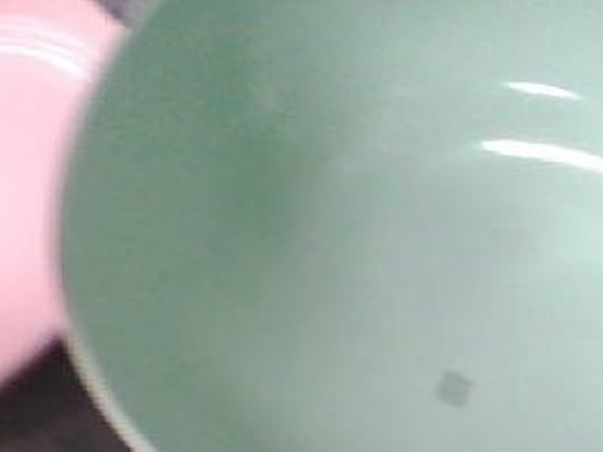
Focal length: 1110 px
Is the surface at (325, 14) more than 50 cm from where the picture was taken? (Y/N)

N.

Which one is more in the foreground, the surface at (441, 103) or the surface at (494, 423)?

Of the surface at (441, 103) and the surface at (494, 423), the shallower in depth is the surface at (494, 423).

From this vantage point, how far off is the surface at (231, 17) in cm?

The range from the camera to the surface at (231, 17) is 31.9 cm.

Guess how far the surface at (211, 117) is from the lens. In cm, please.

Along the camera's viewing axis, the surface at (211, 117) is 32.5 cm out.

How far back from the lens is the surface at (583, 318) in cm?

The z-distance from the camera to the surface at (583, 318) is 31.5 cm.

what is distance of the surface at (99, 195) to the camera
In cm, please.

Along the camera's viewing axis, the surface at (99, 195) is 29.1 cm out.

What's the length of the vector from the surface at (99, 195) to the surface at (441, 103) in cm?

The surface at (99, 195) and the surface at (441, 103) are 11.8 cm apart.

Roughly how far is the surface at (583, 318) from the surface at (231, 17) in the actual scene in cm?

The estimated distance from the surface at (231, 17) to the surface at (583, 318) is 12.9 cm.

